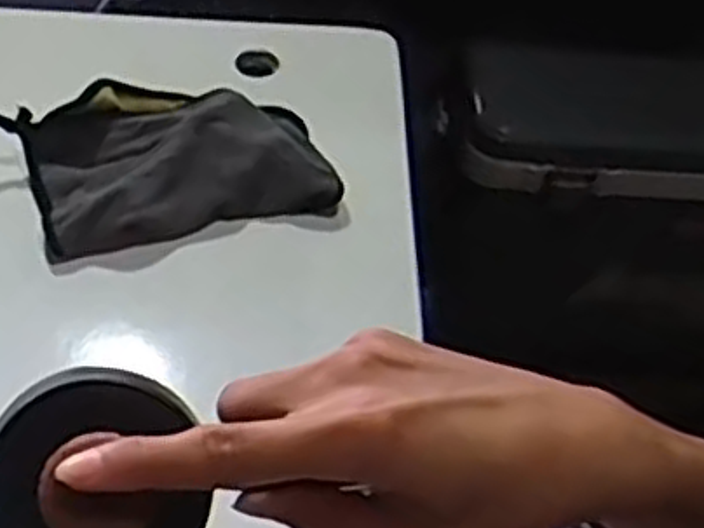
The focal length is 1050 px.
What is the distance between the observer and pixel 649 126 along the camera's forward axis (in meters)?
0.996

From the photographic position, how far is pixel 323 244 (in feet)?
2.426

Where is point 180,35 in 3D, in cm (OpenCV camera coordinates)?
(-13.9, -18.4, 85.5)

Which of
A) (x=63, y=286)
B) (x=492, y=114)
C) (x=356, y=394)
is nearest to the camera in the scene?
(x=356, y=394)

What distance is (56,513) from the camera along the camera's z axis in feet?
1.007

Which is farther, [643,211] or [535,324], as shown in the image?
[535,324]

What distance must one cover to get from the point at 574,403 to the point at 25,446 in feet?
0.579

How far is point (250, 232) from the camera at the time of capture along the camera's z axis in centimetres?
73.0

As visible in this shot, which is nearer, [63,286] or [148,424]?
[148,424]

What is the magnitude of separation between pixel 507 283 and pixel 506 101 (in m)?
0.233

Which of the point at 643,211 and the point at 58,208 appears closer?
the point at 58,208

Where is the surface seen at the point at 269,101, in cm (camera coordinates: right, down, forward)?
(-6.4, -12.5, 81.6)

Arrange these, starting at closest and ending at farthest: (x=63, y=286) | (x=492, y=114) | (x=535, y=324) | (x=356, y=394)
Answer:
(x=356, y=394)
(x=63, y=286)
(x=492, y=114)
(x=535, y=324)

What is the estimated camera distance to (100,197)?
2.283 feet

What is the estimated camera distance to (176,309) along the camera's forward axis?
69.7cm

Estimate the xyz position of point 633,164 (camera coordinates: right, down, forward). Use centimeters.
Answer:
(25.8, -9.0, 98.5)

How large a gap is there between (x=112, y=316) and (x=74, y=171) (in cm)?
11.9

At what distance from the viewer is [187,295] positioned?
0.703 metres

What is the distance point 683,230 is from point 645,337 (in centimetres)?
18.4

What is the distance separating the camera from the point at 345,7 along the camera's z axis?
3.343 ft

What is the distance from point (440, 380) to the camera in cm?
33.6

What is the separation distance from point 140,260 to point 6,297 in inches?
3.60

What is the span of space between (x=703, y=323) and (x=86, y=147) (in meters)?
0.733
